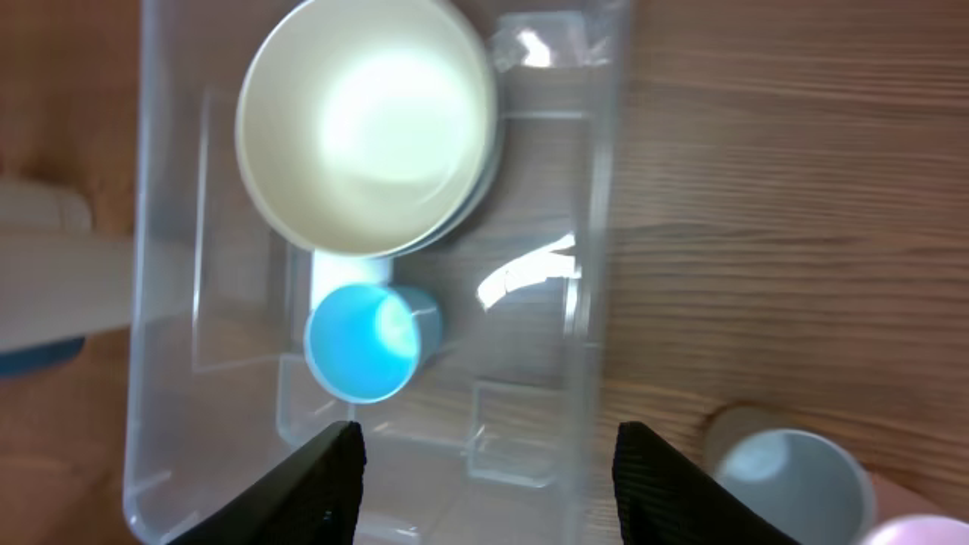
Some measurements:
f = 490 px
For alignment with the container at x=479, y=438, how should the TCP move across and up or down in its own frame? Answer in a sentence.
To center the container at x=479, y=438 on the tool axis, the gripper moves 0.1 inches to the left and 8.3 inches down.
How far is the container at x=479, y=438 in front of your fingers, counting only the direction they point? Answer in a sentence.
Only counting the approach direction, the container at x=479, y=438 is forward of the fingertip plane by 8.9 inches.
